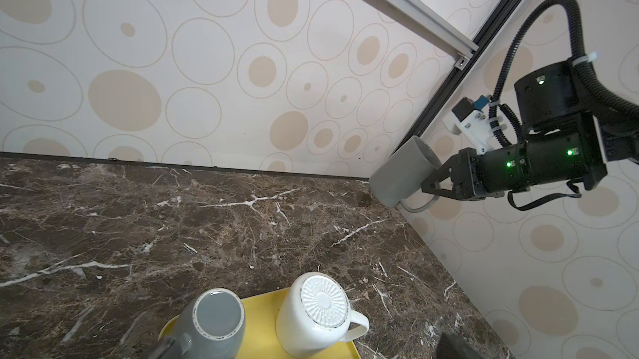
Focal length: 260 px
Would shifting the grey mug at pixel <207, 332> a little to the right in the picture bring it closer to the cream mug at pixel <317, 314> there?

yes

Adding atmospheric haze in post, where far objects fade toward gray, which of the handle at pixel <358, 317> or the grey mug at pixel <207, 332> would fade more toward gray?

the handle

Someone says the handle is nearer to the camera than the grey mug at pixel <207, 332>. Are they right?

no

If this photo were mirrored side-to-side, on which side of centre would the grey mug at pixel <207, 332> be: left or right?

right

